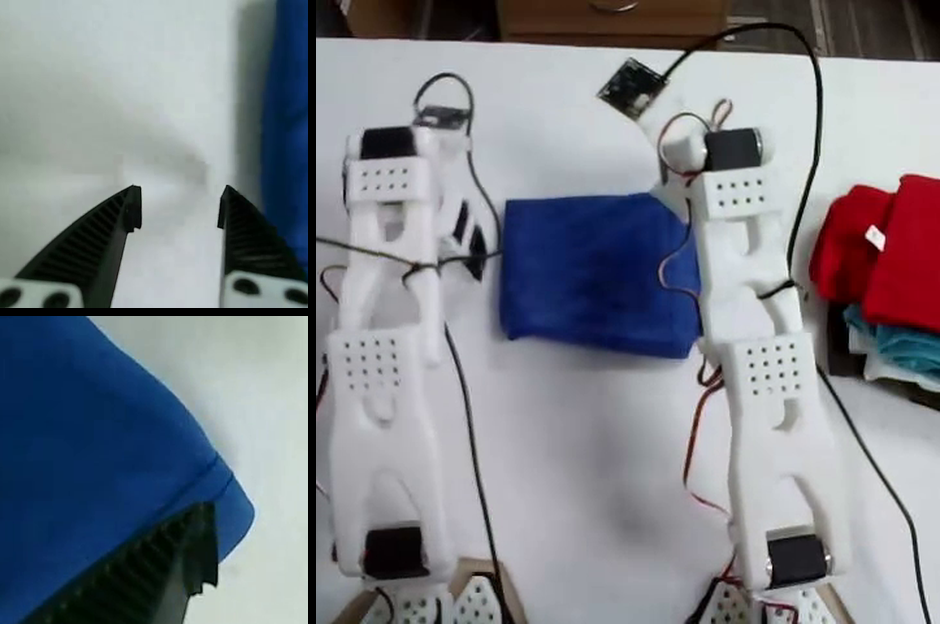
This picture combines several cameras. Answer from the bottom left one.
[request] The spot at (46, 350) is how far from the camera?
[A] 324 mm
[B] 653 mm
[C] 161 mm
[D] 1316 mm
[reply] C
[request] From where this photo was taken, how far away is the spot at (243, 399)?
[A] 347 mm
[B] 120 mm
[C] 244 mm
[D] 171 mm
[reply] D
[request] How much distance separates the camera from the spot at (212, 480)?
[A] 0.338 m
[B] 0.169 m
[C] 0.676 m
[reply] B
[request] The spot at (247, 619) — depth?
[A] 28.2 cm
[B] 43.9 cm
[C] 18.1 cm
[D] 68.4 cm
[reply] C
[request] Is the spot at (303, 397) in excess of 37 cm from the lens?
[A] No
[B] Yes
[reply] A
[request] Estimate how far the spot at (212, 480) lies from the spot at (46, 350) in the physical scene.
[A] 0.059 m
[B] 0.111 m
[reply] A
